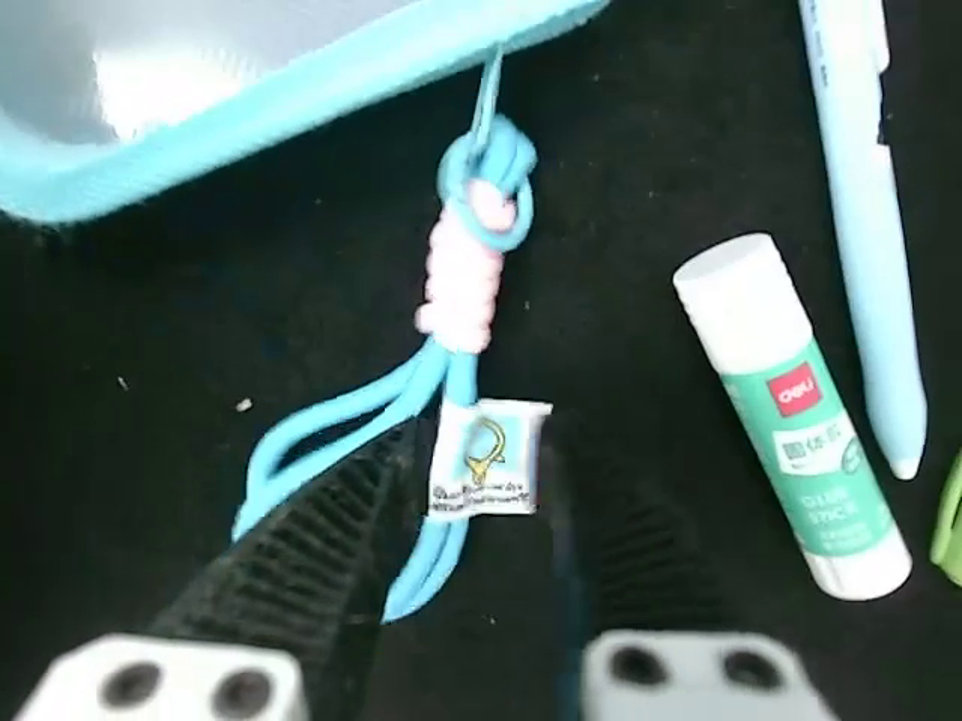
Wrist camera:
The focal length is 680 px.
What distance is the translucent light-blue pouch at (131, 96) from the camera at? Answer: 139 mm
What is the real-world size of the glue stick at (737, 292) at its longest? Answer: 81 mm
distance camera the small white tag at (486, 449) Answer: 155 mm
